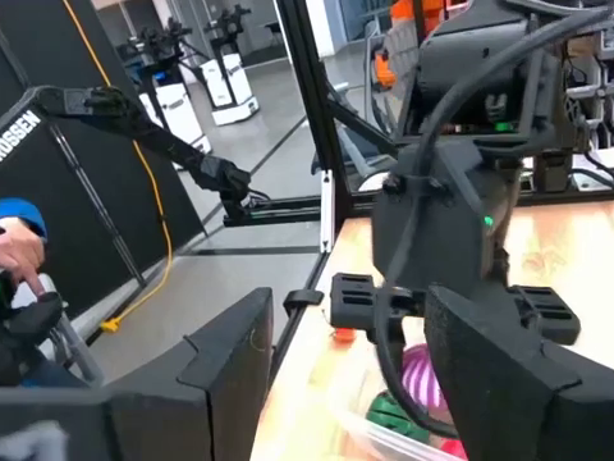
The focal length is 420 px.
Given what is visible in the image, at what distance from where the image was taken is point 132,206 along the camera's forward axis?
240.2 cm

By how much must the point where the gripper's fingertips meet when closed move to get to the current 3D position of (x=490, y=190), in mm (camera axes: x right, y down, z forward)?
(79, -39, 92)

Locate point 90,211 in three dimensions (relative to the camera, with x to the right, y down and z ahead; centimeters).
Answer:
(-116.4, -10.0, 221.1)

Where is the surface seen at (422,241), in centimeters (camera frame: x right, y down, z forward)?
(5.9, 0.6, 21.0)

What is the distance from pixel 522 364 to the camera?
6.4 cm

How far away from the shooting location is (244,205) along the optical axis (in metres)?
0.88

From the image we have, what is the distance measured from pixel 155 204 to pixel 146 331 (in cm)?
82.8

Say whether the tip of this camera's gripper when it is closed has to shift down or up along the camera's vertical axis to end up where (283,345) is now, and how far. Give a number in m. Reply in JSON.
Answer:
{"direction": "down", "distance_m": 0.135}

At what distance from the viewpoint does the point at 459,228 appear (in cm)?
19.6

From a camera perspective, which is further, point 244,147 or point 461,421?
point 244,147

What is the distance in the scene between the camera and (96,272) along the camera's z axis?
2.26 m

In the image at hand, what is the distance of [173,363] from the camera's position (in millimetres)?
65

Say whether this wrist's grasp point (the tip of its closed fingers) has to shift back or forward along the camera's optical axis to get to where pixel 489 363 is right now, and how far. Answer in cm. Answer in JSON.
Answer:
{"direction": "back", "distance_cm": 3.6}

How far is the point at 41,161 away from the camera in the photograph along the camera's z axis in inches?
78.77

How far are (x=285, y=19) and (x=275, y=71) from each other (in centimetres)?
505.8

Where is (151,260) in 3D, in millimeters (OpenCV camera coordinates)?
(-954, 184, 2535)

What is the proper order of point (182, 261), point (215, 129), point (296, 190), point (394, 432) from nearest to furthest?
point (394, 432)
point (182, 261)
point (296, 190)
point (215, 129)

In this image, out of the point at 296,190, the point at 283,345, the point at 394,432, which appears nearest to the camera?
the point at 394,432

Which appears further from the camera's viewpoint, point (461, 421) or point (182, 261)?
point (182, 261)

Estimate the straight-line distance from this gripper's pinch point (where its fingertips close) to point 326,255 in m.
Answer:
0.60

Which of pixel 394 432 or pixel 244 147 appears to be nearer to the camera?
pixel 394 432

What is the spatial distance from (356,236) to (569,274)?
1.081 ft

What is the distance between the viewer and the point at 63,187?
2090 millimetres

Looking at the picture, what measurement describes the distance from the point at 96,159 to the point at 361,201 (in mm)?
1897

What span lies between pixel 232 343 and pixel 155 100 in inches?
151.13

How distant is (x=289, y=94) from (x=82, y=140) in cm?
338.0

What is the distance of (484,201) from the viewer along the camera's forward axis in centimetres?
19.3
